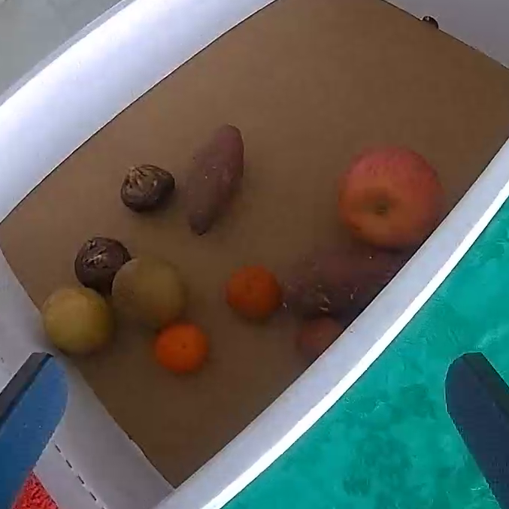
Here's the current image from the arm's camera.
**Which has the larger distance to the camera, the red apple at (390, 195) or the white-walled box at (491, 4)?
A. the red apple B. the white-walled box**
B.

